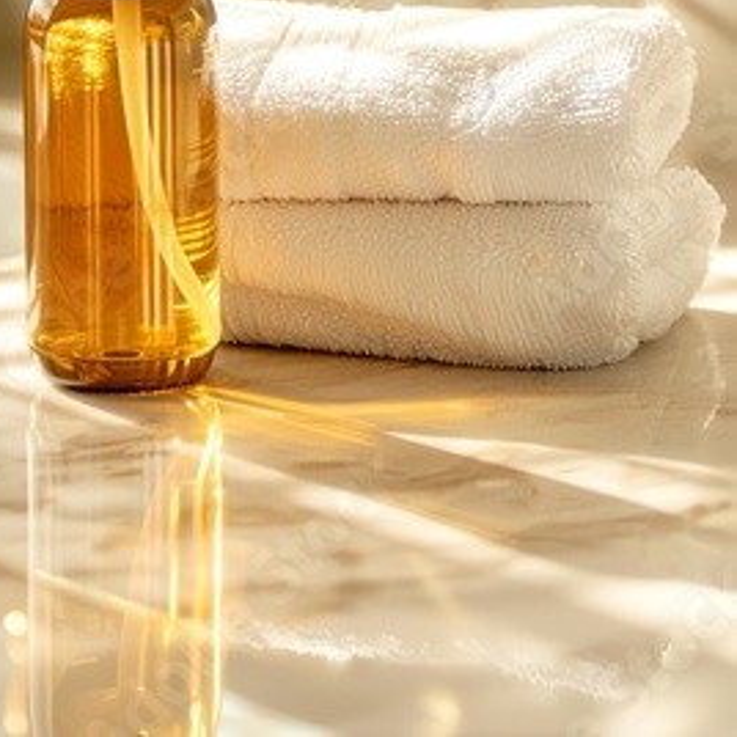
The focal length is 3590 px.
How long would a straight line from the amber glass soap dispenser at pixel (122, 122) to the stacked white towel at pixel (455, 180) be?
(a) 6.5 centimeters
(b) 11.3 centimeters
b
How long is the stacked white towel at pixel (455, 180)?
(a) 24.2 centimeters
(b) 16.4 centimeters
b
